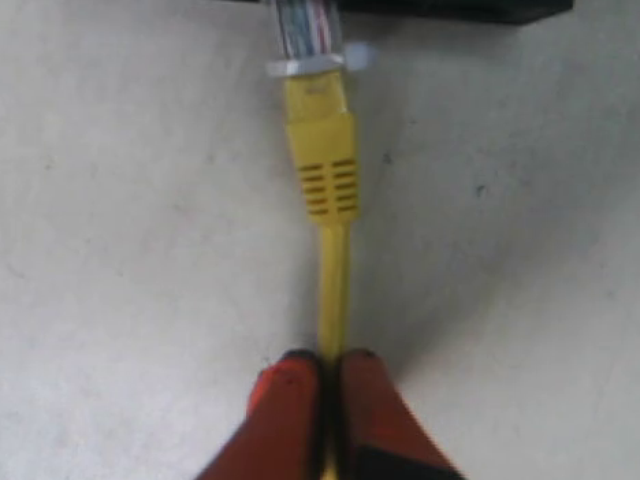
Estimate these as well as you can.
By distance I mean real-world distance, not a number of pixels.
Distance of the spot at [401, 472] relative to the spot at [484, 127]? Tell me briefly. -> Somewhere around 0.068 m.
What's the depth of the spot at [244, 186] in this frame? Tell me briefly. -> 0.124 m.
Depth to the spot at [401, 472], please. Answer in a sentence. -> Its depth is about 0.079 m.
